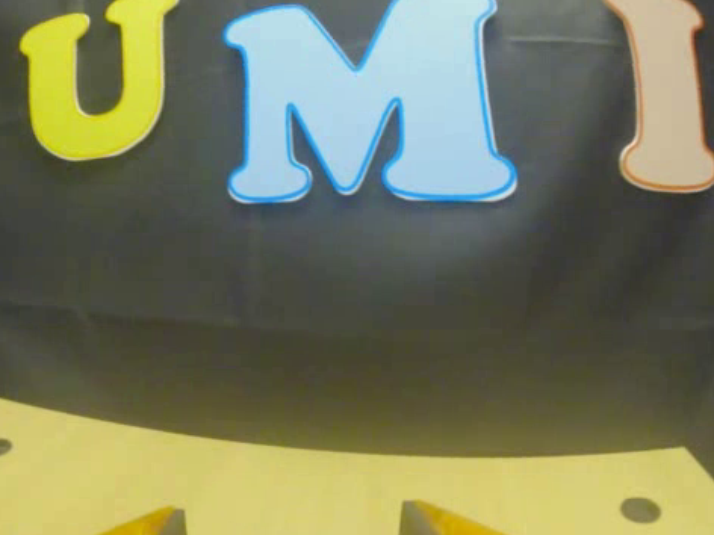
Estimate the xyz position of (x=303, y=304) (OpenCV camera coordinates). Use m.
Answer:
(-0.069, 0.054, 0.624)

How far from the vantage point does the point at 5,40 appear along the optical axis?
0.655m

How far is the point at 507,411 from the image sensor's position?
0.578m

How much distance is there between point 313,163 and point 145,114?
0.287 metres

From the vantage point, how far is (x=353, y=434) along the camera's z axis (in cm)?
62.7

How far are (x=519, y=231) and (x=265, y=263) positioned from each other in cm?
32.5

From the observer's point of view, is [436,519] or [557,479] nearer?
[436,519]

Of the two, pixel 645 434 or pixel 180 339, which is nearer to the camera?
pixel 645 434

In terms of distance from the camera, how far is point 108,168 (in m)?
0.664

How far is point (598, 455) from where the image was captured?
1.833 ft

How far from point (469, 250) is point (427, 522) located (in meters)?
0.457

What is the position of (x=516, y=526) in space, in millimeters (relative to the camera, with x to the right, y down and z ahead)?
(183, 305, 432)

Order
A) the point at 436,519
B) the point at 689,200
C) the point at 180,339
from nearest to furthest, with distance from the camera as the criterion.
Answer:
1. the point at 436,519
2. the point at 689,200
3. the point at 180,339

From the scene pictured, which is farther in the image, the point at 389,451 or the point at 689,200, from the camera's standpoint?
the point at 389,451

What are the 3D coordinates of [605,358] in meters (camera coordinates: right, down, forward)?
(0.316, 0.120, 0.542)

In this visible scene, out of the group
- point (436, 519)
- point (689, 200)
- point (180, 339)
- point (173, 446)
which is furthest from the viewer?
point (180, 339)

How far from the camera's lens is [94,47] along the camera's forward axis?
2.118ft

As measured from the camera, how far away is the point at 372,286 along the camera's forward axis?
1.960ft

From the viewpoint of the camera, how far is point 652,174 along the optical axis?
0.482m

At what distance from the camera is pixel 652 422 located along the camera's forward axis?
0.541 meters

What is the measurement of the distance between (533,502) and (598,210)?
0.382 metres

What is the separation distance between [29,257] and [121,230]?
0.666 feet

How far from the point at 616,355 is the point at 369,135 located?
0.432m
